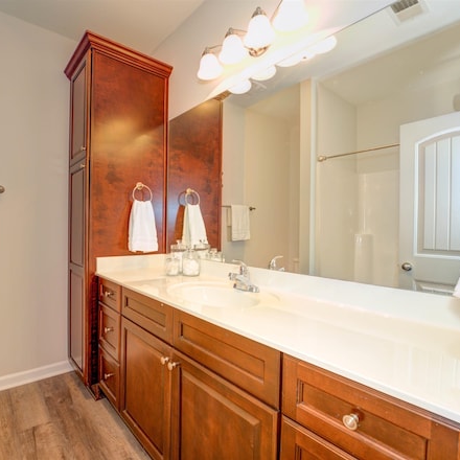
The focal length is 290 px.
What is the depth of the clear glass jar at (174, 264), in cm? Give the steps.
Edges: (171, 255), (171, 276)
True span ≈ 13.3 cm
Span in pixels = 276 - 255 = 21 px
Distance = focal length × true span / span in pixels = 290 × 13.3 / 21 = 183.7 cm
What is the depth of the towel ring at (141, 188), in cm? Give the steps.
Edges: (131, 192), (152, 192)
True span ≈ 14.8 cm
Span in pixels = 152 - 131 = 21 px
Distance = focal length × true span / span in pixels = 290 × 14.8 / 21 = 204.4 cm
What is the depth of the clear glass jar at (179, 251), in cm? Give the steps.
Edges: (180, 239), (173, 261)
True span ≈ 16.0 cm
Span in pixels = √((180 - 173)² + (261 - 239)²) = 23 px
Distance = focal length × true span / span in pixels = 290 × 16.0 / 23 = 201.7 cm
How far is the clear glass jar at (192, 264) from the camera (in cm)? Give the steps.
Edges: (191, 248), (191, 276)
True span ≈ 17.6 cm
Span in pixels = 276 - 248 = 28 px
Distance = focal length × true span / span in pixels = 290 × 17.6 / 28 = 182.3 cm
